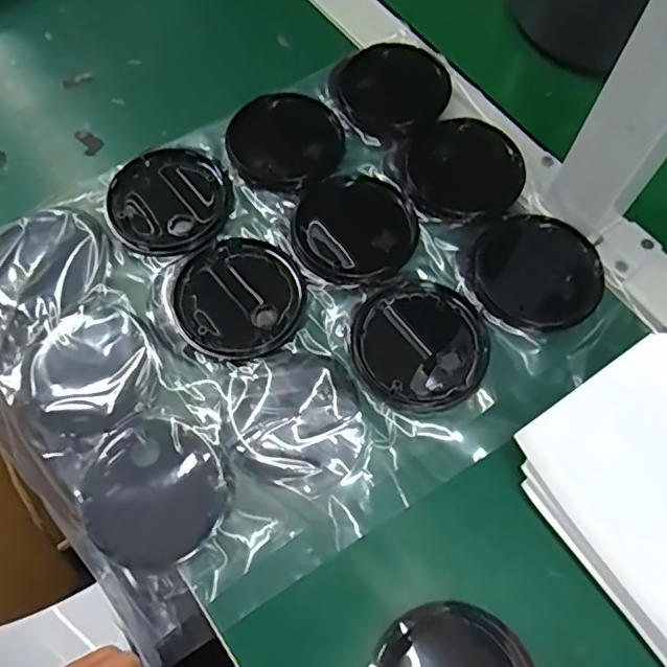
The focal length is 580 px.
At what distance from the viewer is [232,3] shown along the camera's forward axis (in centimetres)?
47.3

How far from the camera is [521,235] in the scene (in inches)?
14.21

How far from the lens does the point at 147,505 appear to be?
302mm

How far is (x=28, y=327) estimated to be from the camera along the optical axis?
0.351 m

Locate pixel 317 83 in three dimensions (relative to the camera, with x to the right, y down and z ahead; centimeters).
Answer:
(-1.1, -17.7, 41.4)

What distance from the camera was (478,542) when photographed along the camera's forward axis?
0.301 meters

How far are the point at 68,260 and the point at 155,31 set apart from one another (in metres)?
0.219

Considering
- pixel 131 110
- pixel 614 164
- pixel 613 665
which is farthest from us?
pixel 131 110

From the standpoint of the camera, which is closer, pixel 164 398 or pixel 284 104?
pixel 164 398

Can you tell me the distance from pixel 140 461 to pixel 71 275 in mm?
121

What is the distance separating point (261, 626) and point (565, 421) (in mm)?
188

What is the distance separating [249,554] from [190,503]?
4.0cm

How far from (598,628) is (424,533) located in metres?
0.094

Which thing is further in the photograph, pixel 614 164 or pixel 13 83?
pixel 13 83

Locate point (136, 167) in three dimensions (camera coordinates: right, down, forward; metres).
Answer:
(-0.129, -0.108, 0.382)

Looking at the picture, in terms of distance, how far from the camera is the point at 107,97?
0.422m

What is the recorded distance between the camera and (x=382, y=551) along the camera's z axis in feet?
0.973

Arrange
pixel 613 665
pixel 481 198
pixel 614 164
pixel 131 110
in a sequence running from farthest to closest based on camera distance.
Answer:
pixel 131 110 → pixel 481 198 → pixel 614 164 → pixel 613 665

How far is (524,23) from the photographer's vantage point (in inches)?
18.09

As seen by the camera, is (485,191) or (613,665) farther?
(485,191)

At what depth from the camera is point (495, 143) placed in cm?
38.6

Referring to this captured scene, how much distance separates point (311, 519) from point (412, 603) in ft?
0.213

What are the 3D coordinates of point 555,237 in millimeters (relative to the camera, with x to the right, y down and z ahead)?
(136, -59, 359)
